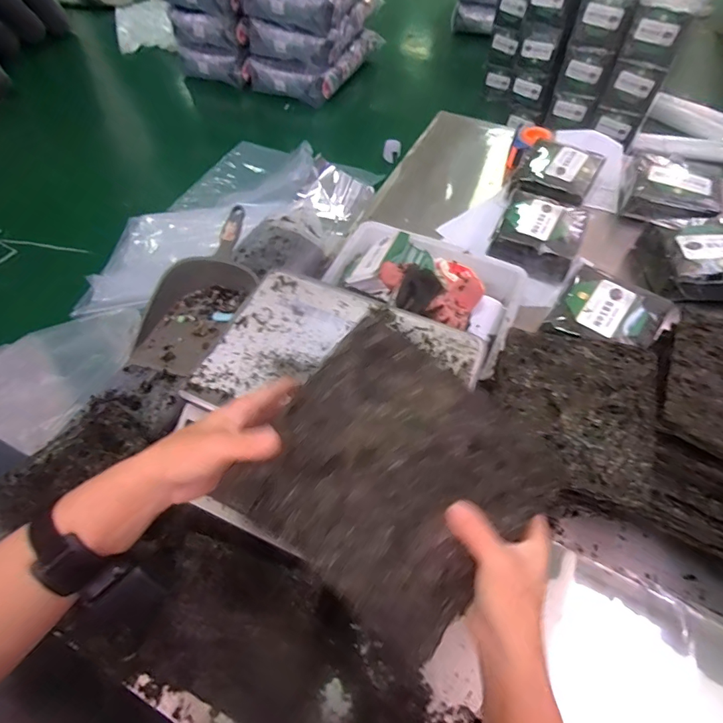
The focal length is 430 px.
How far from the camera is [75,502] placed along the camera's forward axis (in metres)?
0.312

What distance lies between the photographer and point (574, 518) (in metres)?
0.708

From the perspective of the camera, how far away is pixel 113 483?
0.312 metres

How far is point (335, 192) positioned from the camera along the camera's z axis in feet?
6.469

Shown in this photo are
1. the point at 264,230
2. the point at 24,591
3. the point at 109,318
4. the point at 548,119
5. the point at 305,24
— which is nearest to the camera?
the point at 24,591

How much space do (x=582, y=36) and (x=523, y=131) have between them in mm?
953

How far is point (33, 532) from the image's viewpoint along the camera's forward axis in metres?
0.307

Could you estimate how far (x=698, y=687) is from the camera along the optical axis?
594 millimetres

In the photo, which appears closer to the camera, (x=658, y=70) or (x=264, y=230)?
(x=264, y=230)

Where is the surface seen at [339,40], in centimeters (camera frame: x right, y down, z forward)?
(-12.2, -176.4, 236.3)

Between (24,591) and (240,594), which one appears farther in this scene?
(240,594)

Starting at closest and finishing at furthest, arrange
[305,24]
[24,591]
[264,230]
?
[24,591]
[264,230]
[305,24]

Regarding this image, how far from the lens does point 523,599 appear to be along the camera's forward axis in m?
0.309

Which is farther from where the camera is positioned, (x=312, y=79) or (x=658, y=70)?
(x=312, y=79)

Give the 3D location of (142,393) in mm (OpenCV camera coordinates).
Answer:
(-378, 55, 740)

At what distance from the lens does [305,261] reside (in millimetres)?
961

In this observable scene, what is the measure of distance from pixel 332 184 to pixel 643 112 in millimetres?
1313

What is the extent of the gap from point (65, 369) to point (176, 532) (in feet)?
3.742

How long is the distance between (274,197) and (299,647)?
194.1 cm

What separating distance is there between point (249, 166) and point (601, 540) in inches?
86.07

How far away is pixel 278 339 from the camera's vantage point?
1.814 feet

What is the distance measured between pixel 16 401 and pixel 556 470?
165.4 centimetres

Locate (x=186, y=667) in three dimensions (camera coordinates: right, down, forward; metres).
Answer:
(-0.225, 0.395, 0.554)
